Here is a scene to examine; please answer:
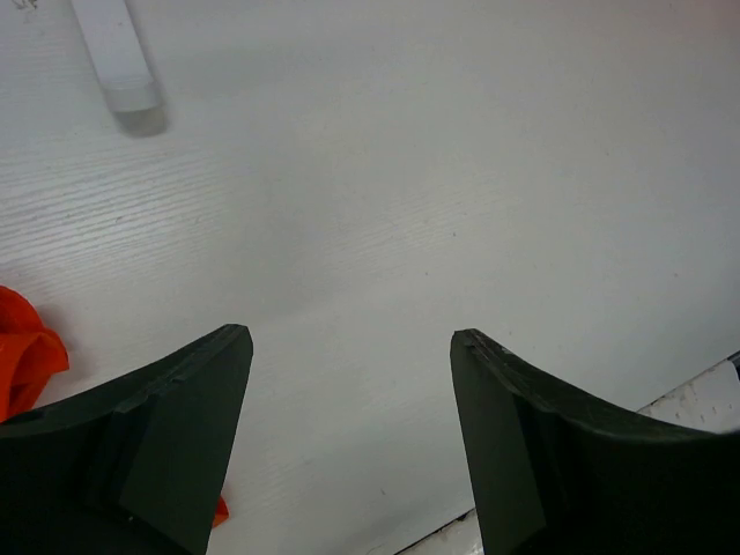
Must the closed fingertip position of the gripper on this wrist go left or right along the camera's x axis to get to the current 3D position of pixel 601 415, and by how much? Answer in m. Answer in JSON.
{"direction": "right", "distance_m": 0.045}

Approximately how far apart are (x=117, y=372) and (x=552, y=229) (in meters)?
0.334

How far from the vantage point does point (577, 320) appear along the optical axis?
37.1cm

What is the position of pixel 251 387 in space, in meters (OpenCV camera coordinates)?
(-0.072, 0.065, 0.285)

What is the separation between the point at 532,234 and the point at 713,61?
0.308 meters

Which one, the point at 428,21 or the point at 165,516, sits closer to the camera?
the point at 165,516

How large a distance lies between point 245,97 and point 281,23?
2.51 inches

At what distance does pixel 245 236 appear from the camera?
0.294 m

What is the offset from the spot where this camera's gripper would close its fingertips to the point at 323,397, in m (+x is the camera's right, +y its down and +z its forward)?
(-0.022, 0.057, 0.149)

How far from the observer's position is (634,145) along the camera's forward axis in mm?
413

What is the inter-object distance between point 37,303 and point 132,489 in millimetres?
231

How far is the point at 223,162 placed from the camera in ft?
0.966

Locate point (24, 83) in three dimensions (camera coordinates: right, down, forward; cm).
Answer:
(-20.0, -11.8, 26.3)

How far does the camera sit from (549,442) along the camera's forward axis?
0.072 meters

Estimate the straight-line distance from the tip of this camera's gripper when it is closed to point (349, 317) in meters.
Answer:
0.161

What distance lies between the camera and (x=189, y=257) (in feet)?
0.924

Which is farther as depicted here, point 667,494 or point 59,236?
point 59,236

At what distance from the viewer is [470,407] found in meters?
0.126

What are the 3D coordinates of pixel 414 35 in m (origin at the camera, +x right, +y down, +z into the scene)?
(0.038, -0.195, 0.350)

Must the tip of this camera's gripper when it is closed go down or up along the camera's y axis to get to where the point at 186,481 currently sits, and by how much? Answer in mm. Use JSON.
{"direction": "down", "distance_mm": 27}

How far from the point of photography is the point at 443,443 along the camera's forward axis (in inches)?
12.67

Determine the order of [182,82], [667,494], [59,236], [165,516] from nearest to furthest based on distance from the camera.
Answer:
[667,494] → [165,516] → [59,236] → [182,82]

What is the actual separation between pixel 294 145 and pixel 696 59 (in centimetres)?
43.1

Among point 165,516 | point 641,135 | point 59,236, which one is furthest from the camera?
point 641,135

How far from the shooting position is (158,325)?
272 millimetres

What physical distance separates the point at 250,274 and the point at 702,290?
41.4 centimetres

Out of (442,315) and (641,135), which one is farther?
(641,135)
